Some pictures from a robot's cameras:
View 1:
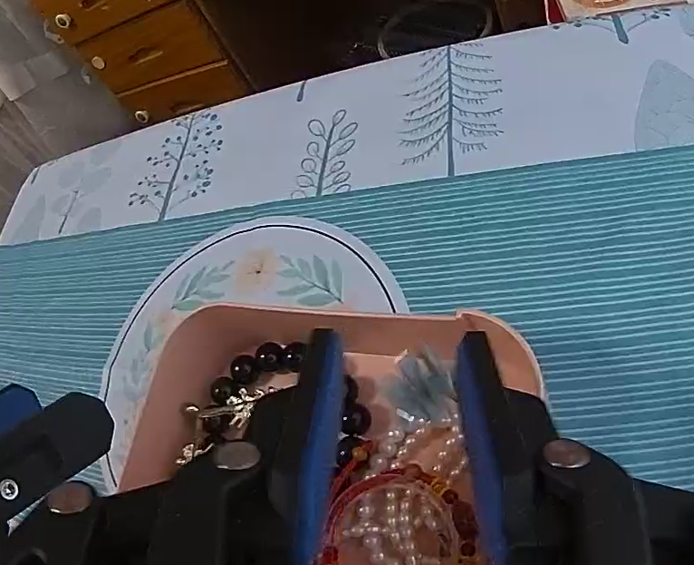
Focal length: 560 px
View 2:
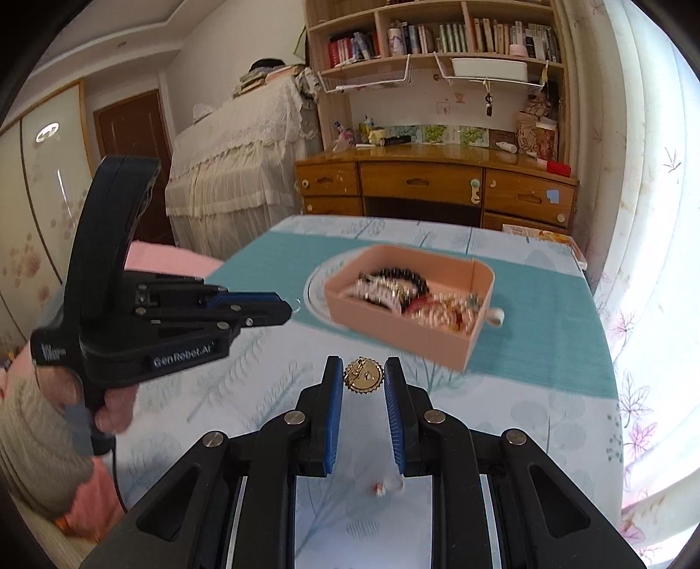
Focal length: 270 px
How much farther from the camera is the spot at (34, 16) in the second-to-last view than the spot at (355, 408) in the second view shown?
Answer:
753 millimeters
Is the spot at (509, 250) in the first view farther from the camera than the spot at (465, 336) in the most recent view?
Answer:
yes
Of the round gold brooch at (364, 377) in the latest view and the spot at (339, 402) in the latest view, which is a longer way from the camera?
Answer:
the round gold brooch at (364, 377) in the latest view
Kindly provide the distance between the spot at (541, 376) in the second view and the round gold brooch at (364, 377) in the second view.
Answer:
approx. 198 millimeters
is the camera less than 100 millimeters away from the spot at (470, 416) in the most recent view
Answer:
no
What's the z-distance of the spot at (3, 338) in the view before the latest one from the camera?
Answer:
approx. 400 millimeters
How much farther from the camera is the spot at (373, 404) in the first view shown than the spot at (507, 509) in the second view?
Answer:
200 millimeters
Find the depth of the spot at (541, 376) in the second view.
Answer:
approx. 212 millimeters
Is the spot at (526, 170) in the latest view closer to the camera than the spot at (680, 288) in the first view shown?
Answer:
no
